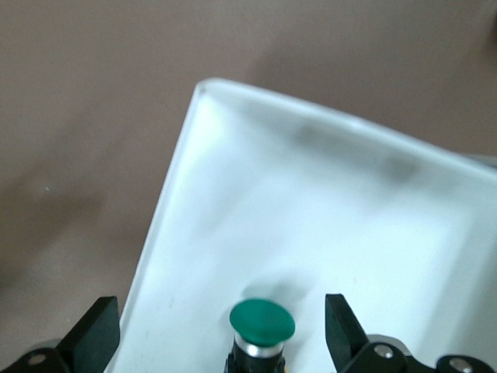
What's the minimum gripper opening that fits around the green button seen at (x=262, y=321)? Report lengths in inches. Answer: Around 1.2 inches
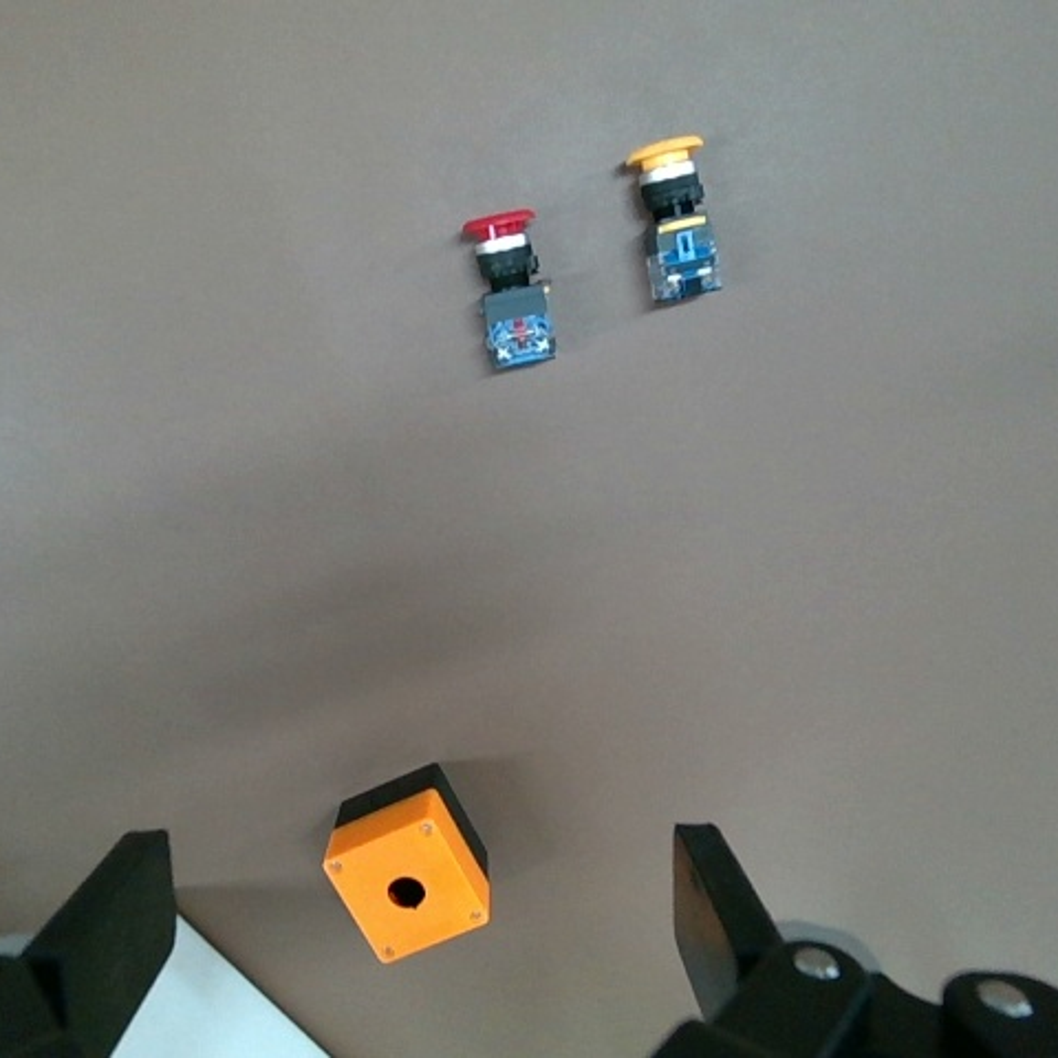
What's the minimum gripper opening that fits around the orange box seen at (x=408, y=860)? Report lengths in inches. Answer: Around 3.6 inches
